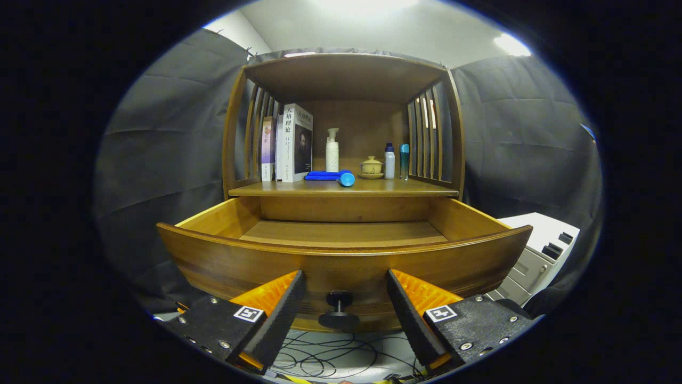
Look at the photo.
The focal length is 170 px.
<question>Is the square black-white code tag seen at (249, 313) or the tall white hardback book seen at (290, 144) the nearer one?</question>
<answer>square black-white code tag</answer>
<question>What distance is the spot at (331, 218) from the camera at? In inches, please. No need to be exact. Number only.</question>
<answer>18</answer>
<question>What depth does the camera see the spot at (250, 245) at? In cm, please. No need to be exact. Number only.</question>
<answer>13</answer>
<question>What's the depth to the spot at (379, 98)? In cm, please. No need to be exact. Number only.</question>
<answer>56</answer>
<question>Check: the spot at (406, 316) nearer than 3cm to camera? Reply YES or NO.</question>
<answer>NO.</answer>
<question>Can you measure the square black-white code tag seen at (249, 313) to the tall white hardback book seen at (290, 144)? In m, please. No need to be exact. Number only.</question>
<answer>0.46</answer>
